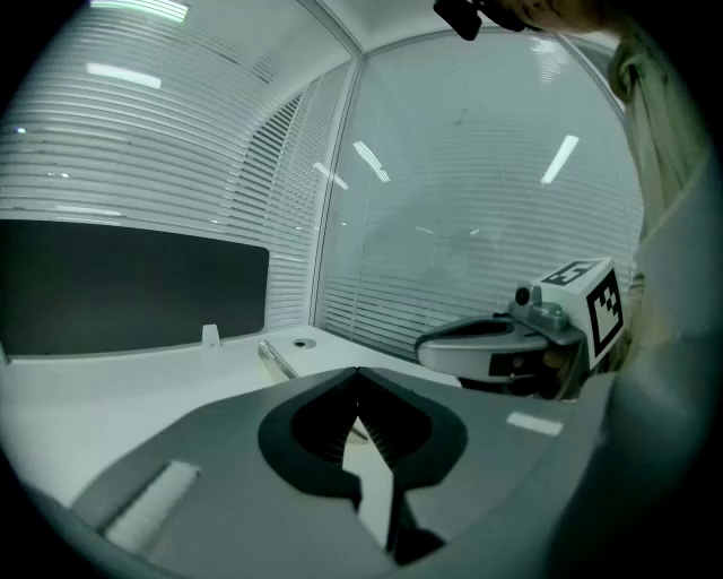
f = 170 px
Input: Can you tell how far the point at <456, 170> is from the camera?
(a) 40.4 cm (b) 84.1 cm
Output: (a) 40.4 cm
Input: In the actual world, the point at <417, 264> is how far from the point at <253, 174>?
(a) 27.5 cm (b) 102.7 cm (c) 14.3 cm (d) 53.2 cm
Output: (d) 53.2 cm
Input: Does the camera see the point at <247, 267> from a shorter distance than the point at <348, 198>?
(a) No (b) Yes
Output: (b) Yes
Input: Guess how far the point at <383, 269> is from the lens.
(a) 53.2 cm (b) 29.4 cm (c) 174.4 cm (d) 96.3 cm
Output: (a) 53.2 cm
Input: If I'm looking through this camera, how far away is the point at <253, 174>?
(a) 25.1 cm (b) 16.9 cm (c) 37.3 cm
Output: (c) 37.3 cm
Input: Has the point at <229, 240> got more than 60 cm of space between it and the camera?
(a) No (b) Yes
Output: (a) No
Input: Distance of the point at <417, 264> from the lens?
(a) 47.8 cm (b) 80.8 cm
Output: (a) 47.8 cm
